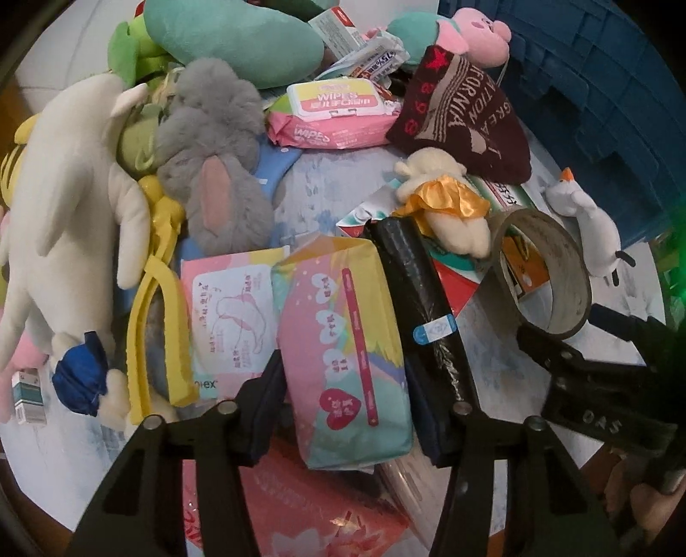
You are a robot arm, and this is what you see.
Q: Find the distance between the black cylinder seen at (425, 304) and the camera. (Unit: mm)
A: 133 mm
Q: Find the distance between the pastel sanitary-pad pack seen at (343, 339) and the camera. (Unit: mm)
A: 91 mm
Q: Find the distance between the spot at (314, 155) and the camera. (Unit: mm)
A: 228 mm
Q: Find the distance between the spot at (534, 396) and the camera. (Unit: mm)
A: 157 mm
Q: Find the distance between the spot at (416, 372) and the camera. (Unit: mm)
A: 93 mm
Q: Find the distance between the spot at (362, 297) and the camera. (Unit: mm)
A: 95 mm
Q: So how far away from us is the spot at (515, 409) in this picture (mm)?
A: 154 mm
